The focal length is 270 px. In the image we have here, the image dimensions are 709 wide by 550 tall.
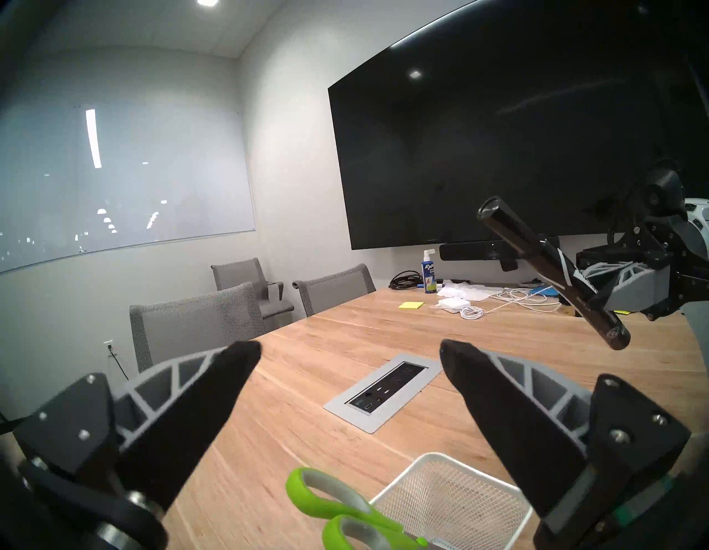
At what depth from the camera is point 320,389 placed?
53.2 centimetres

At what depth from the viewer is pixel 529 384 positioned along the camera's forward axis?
67 millimetres

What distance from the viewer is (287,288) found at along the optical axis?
8.044 ft

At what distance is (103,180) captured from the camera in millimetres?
1733

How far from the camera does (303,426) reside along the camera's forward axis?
425mm

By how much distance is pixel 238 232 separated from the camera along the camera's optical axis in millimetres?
2518

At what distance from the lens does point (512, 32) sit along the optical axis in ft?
2.523

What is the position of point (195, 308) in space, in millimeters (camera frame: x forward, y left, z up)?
(927, 565, -128)

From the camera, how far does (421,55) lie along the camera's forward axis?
1.038 metres

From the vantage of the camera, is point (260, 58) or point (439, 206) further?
point (260, 58)

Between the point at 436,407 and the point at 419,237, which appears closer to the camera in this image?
the point at 436,407

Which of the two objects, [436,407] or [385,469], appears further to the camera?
[436,407]

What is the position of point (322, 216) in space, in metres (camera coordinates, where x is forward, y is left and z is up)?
(1.905, 0.216, 0.404)

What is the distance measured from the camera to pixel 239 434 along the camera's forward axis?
16.38 inches

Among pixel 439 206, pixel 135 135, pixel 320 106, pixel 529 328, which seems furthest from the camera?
pixel 135 135

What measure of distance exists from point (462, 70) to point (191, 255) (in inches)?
91.34

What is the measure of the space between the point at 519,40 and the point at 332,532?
4.269 ft

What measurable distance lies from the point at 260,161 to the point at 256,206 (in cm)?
43.5

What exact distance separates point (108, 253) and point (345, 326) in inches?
81.51

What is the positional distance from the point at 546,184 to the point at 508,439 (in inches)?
41.41

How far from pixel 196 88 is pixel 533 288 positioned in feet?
10.008

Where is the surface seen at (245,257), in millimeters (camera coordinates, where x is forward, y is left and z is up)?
(2563, 1043, 151)

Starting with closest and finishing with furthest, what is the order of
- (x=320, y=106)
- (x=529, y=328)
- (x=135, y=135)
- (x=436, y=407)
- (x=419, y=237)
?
(x=436, y=407) → (x=529, y=328) → (x=419, y=237) → (x=320, y=106) → (x=135, y=135)
